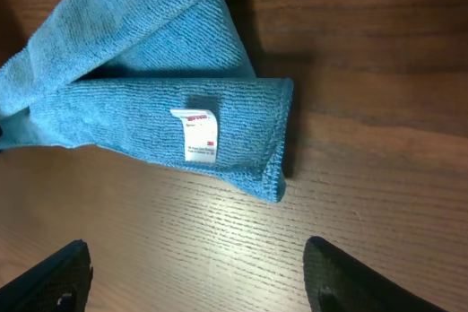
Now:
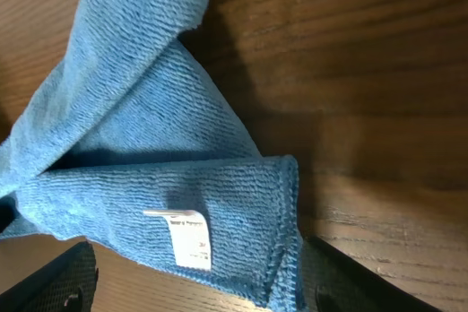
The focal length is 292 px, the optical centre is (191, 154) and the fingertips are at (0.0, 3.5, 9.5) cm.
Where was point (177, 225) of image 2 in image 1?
[191, 127]
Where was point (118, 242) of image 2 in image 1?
[134, 143]
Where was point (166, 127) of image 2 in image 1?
[190, 51]
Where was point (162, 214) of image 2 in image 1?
[182, 116]
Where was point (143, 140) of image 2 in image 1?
[163, 61]
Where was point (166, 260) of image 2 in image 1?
[176, 157]
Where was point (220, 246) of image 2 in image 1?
[224, 144]
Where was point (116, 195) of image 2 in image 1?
[140, 100]
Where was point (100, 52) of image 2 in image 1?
out of view
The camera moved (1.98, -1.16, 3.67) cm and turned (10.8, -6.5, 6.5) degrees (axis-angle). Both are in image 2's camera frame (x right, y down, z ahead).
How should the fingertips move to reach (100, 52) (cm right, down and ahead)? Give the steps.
In image 1: out of view, so can't triangulate
Depth ≈ 12.4 cm
Right of the camera = (x − centre x) × depth / focal length = (100 − 191) × 12.4 / 292 = -3.9 cm
Down from the camera = (y − centre y) × depth / focal length = (52 − 154) × 12.4 / 292 = -4.3 cm
Offset = (right, down, depth) − fingertips = (-3.9, -4.3, 12.4) − (0.0, 3.5, 9.5) = (-3.9, -7.8, 2.9) cm
Would the fingertips close on that exact spot? no
